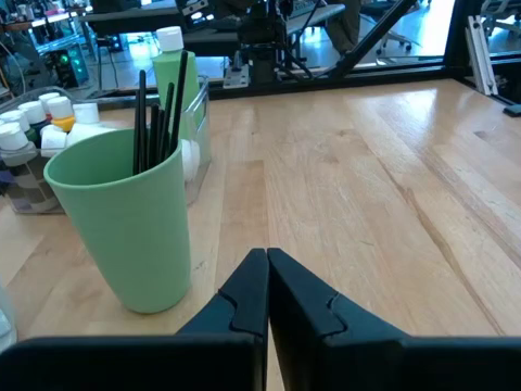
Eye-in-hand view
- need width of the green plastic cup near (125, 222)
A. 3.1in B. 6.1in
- A
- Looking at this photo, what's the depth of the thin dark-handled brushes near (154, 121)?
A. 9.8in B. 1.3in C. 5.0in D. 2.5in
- A
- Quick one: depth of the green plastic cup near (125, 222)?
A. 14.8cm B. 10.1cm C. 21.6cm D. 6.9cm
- C
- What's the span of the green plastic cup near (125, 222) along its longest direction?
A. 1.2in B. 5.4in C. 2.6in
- B
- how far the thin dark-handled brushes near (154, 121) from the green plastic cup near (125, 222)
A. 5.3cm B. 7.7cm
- B
